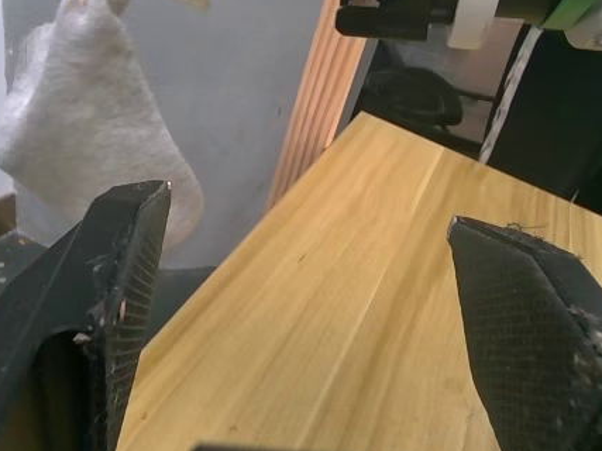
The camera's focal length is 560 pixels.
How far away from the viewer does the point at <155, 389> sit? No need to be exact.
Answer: Roughly 32 cm from the viewpoint.
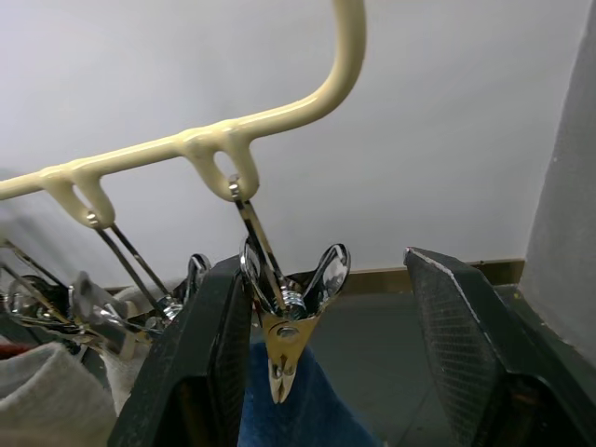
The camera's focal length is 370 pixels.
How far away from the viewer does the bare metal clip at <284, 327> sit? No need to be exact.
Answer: Roughly 11 cm from the viewpoint.
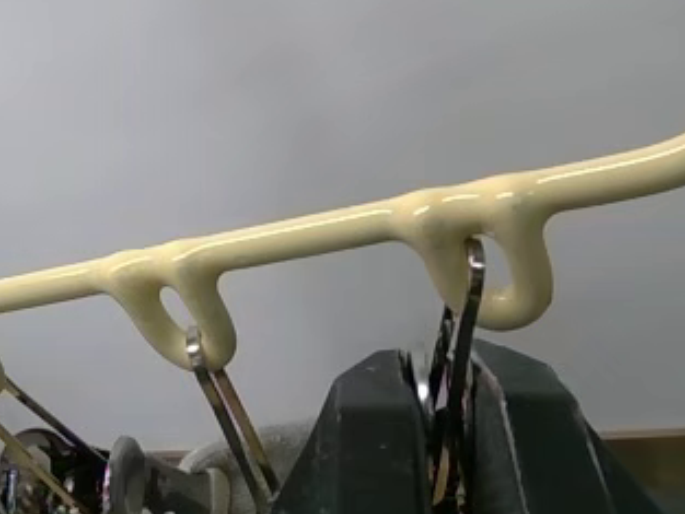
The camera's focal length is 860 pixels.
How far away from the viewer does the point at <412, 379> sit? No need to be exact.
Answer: Roughly 9 cm from the viewpoint.
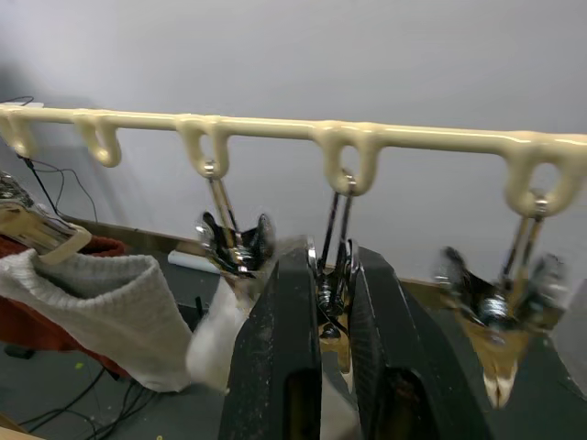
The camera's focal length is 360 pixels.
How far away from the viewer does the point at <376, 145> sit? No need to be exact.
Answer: Roughly 11 cm from the viewpoint.
